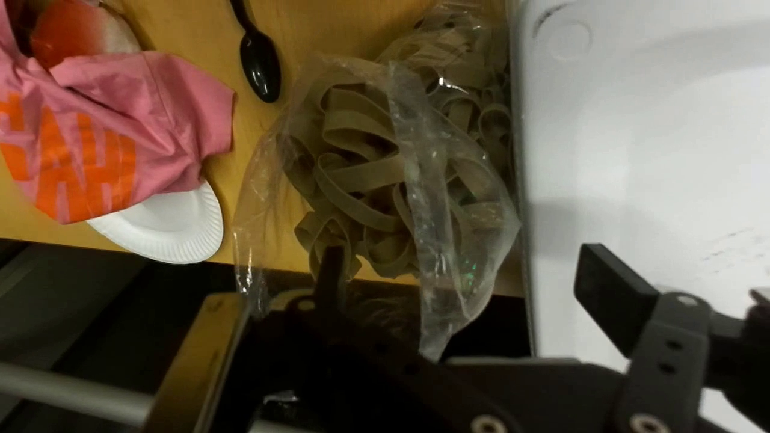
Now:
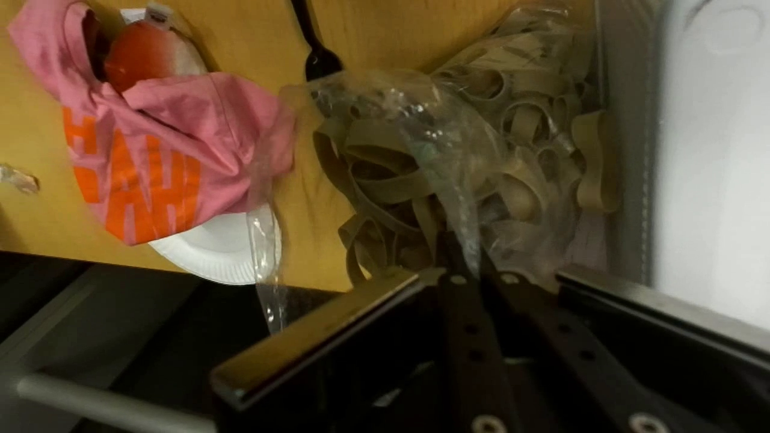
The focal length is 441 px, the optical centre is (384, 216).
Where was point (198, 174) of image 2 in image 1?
[134, 152]
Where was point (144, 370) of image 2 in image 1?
[88, 350]
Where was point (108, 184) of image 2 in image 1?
[38, 162]
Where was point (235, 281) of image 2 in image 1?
[179, 260]
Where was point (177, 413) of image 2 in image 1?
[120, 389]
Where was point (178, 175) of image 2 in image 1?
[112, 154]
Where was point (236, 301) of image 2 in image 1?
[185, 281]
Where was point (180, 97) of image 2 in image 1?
[111, 75]
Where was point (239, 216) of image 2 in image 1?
[179, 195]
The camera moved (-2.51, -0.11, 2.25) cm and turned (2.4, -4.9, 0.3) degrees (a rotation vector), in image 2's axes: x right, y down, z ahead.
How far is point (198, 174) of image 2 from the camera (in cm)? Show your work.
In image 1: (134, 152)
Lens distortion: small
With the camera's turn undone = (134, 152) rotated by (-2.4, 4.9, -0.3) degrees = (182, 174)
Shift in x = 182 - 198 = -16 px
Pixels from centre = 182 - 384 = -202 px
Depth = (focal length · move right - pixels from centre · move ahead) / shift = (441 · (-2.51) - (-202) · 2.25) / (-16) = (-1106.91 - (-454.5)) / (-16) = -652.41 / (-16) = 40.8 cm
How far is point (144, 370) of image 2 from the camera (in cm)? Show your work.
In image 1: (88, 350)
Lens distortion: small
With the camera's turn undone = (88, 350) rotated by (-2.4, 4.9, -0.3) degrees = (137, 364)
Shift in x = 137 - 144 = -7 px, too small to triangulate
Depth by eye ≈ 80.9 cm
